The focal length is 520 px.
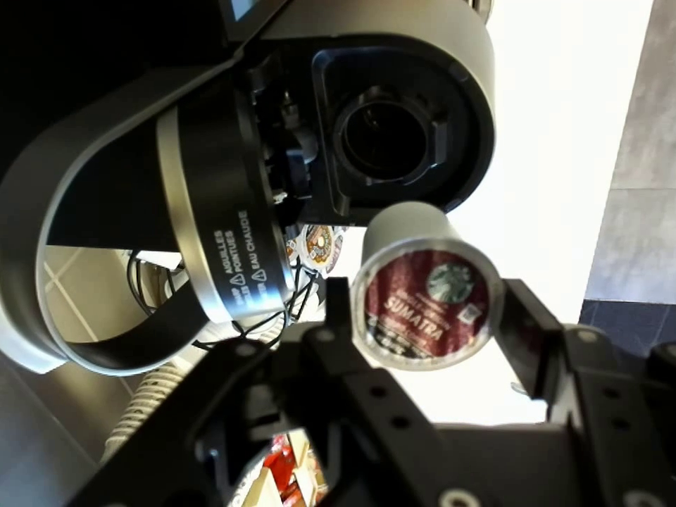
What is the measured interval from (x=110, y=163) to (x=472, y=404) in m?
0.836

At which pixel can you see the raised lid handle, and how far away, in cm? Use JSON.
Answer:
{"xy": [17, 232], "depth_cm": 18.3}

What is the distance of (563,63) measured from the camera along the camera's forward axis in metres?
0.520

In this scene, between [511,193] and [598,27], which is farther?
[511,193]

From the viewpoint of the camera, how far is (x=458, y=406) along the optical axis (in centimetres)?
92.8

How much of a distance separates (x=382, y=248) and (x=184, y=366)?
1.741ft

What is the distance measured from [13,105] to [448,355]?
0.863 ft

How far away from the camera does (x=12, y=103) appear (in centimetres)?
27.6

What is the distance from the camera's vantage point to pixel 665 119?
1.407 m

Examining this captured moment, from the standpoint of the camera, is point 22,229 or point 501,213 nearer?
point 22,229

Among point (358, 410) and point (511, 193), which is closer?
point (358, 410)

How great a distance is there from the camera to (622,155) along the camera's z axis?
1495mm

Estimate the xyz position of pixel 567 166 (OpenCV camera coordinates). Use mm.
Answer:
(259, -98, 589)

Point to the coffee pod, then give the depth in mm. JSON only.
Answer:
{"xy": [415, 303], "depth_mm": 165}

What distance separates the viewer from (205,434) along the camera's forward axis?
91mm

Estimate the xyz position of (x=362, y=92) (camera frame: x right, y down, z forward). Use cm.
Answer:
(1.3, -8.5, 27.3)

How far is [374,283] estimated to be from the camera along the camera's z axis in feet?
0.537

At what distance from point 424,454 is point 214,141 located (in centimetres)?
16.1

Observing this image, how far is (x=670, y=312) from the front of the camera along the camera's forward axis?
1809 millimetres
